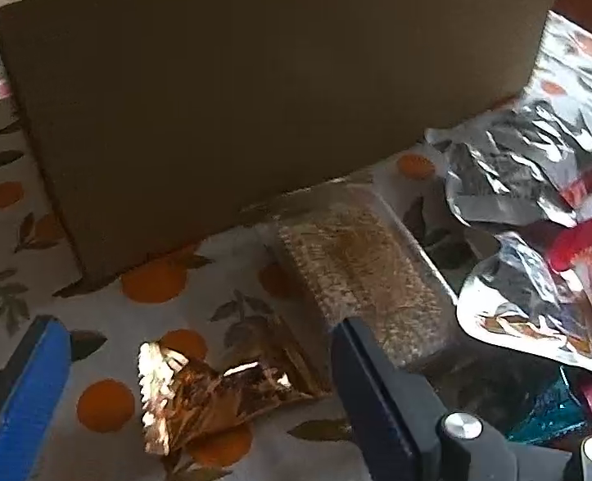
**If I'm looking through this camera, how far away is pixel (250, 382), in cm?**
15.7 centimeters

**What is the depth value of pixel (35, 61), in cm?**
11.7 centimeters

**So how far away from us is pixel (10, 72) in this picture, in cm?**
11.4 centimeters

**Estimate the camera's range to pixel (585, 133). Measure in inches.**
10.3 inches

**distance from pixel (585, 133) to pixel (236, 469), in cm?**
25.9 centimeters

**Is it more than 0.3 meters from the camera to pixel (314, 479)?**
No

